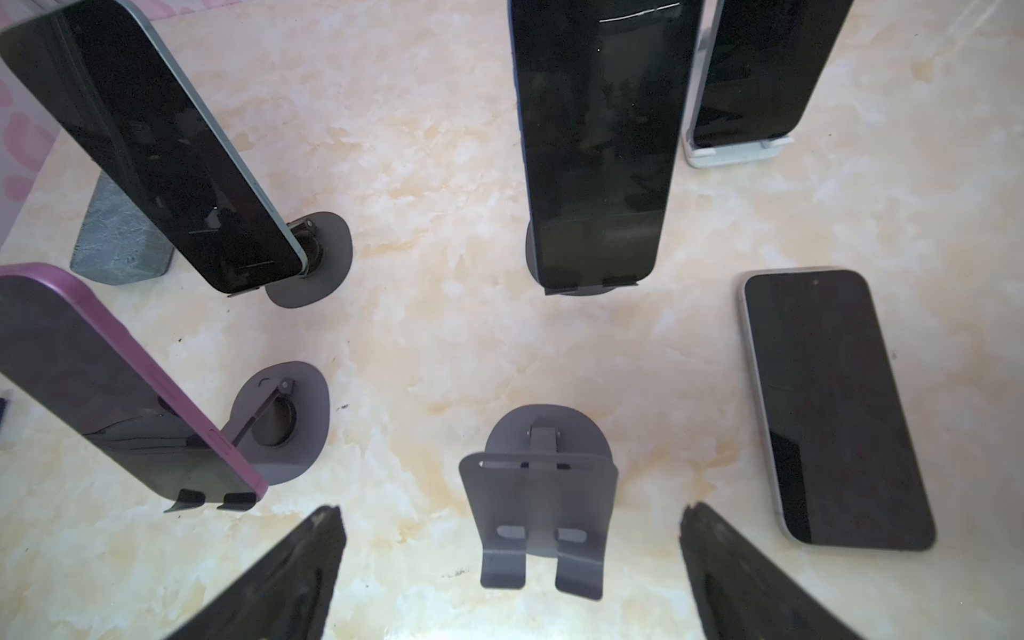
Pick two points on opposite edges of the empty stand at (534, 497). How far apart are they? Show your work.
True size ≈ 6.1 cm
Edge pixels: (465, 490), (613, 506)
Size in the image = √((613 - 465)² + (506 - 490)²) = 149 px
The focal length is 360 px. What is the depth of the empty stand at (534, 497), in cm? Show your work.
Distance from the camera = focal length · true size / size in the image = 360 · 6.1 / 149 = 14.7 cm
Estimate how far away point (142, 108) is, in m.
0.185
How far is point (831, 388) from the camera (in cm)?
20.7
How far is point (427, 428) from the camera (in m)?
0.248
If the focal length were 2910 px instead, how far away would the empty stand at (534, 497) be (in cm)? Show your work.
Distance from the camera = focal length · true size / size in the image = 2910 · 6.1 / 149 = 119.1 cm
